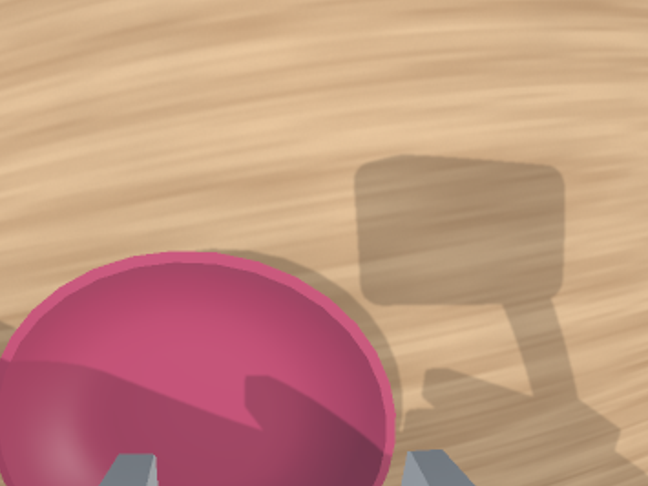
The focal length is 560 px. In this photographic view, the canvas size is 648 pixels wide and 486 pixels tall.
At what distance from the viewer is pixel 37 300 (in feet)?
0.506

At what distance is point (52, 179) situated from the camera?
147mm

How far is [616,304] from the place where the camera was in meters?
0.193

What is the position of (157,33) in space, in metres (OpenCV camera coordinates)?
(-0.044, -0.059, 0.144)

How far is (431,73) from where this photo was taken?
0.161 meters

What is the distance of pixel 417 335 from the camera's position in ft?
0.590

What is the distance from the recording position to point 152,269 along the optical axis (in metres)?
0.138

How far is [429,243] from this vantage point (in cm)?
17.3

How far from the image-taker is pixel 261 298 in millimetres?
153

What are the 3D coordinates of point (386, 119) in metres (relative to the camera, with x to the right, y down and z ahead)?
(0.019, -0.036, 0.161)
